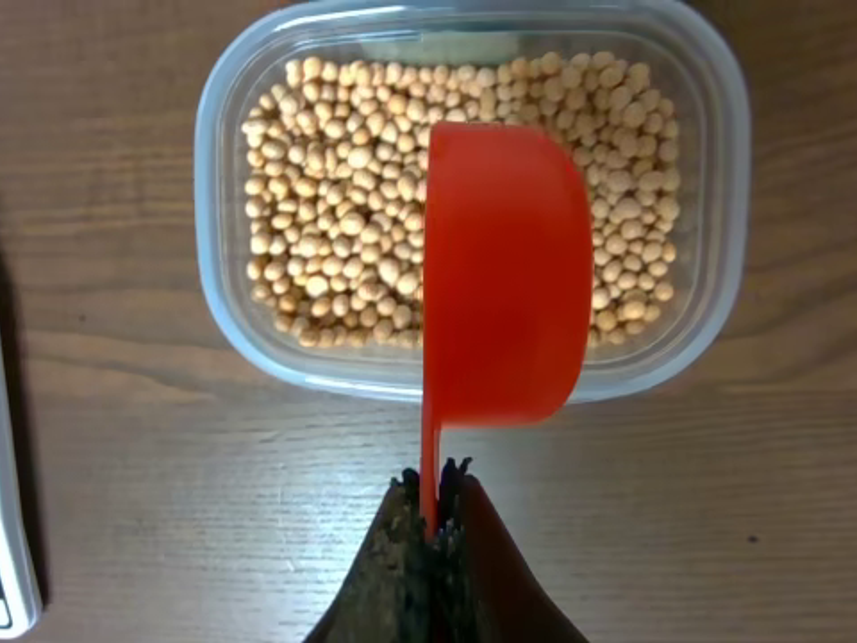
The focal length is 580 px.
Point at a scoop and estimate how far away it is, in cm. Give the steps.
Pixel: (507, 267)
Edges: (424, 328), (587, 331)
Size in the image = √((587 − 424)² + (331 − 328)²) = 163 px
True size ≈ 2.6 cm
Distance = focal length × true size / size in the image = 580 × 2.6 / 163 = 9.3 cm
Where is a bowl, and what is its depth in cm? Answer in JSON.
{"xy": [481, 33], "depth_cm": 17.1}
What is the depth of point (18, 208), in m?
0.264
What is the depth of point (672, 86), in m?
0.171
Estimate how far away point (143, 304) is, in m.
0.261
